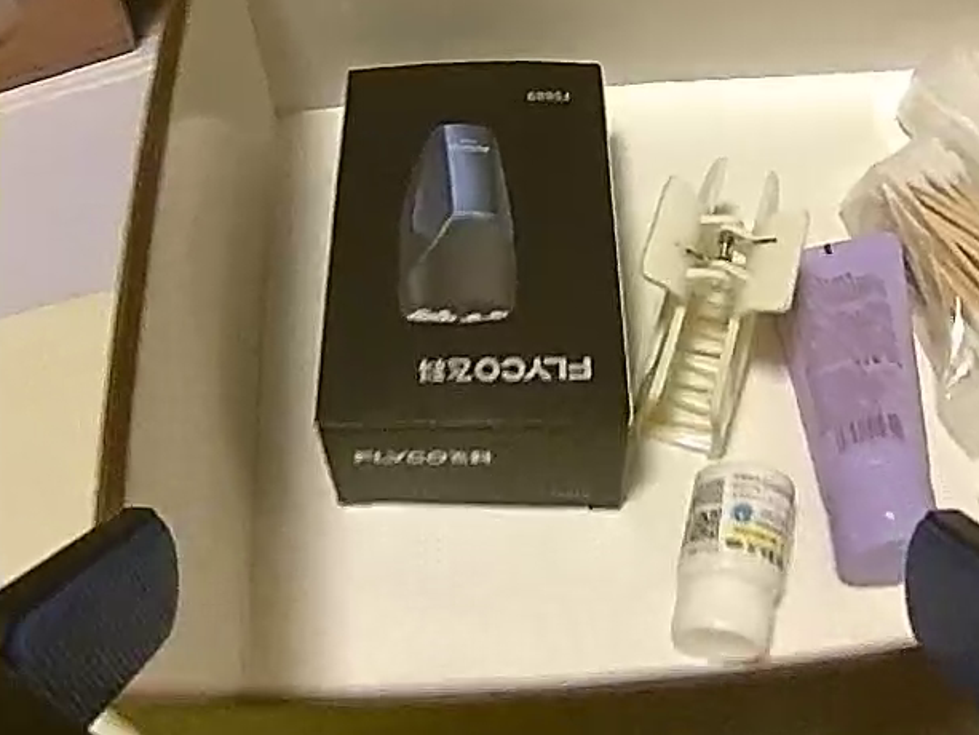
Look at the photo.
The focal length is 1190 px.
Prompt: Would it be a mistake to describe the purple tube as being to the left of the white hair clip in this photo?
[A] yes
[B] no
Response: A

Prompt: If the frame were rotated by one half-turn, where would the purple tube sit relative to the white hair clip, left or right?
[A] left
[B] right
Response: A

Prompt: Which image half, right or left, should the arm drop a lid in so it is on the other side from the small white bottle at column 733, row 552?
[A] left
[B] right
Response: A

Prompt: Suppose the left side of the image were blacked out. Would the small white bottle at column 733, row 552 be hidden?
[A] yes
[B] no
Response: B

